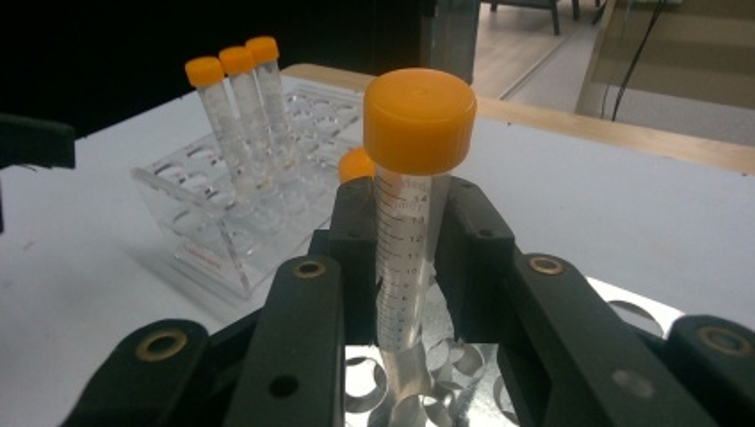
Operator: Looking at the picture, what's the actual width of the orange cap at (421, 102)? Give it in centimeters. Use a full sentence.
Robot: The breadth of the orange cap at (421, 102) is about 1.8 cm.
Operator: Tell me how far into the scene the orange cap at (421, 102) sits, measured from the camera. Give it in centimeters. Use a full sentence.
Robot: The orange cap at (421, 102) lies at roughly 6.1 cm from the camera.
